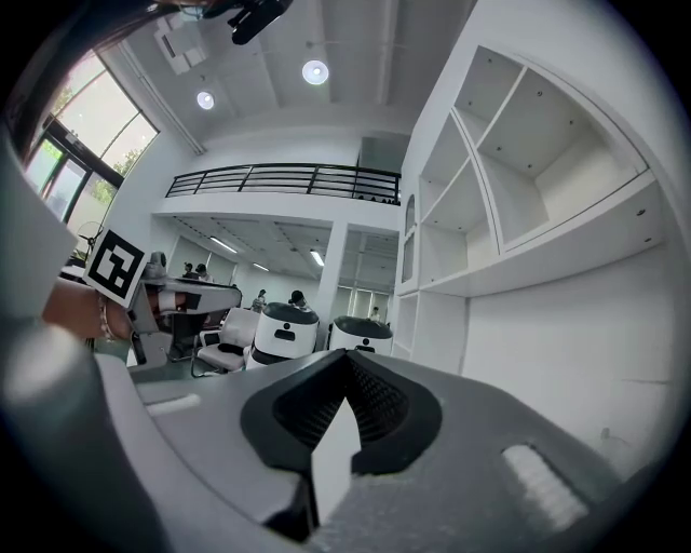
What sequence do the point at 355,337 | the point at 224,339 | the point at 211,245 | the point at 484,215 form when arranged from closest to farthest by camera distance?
1. the point at 484,215
2. the point at 355,337
3. the point at 224,339
4. the point at 211,245

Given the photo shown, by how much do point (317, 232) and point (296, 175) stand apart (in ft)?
3.854

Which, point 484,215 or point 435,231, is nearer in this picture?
point 484,215

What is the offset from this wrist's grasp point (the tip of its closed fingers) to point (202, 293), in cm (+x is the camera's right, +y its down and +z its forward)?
(-16.2, -2.8, 4.5)

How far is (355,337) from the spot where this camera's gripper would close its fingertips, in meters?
1.199

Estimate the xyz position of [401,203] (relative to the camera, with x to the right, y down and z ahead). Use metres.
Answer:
(0.808, -1.036, 2.297)

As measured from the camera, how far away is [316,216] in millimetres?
2309

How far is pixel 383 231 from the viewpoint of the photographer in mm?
2327

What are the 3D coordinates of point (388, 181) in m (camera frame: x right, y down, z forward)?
(0.722, -1.612, 2.657)

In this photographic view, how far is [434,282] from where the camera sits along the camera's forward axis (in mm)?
516

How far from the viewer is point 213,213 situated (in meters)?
2.480

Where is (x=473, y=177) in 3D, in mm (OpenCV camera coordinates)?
(392, -294, 390)

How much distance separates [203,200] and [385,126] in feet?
13.721

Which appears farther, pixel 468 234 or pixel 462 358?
pixel 468 234

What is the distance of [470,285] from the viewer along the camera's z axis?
44.0 centimetres

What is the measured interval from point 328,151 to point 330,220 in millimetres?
2060

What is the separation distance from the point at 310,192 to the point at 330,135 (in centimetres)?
186.9

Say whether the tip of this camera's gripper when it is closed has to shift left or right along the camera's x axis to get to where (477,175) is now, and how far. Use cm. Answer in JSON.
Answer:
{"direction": "right", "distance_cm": 33.6}

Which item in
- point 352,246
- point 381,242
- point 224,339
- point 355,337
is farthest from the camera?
point 352,246

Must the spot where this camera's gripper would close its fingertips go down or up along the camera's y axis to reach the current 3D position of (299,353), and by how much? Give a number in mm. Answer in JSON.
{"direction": "down", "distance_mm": 612}

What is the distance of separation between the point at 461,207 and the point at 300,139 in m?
4.149

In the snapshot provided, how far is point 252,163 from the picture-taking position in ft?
9.993

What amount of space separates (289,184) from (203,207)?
183.4 cm

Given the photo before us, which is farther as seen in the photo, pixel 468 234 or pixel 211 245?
pixel 211 245

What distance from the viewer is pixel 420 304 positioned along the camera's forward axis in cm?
61.5

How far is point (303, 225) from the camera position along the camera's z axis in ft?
9.456

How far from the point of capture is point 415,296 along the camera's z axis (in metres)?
0.697
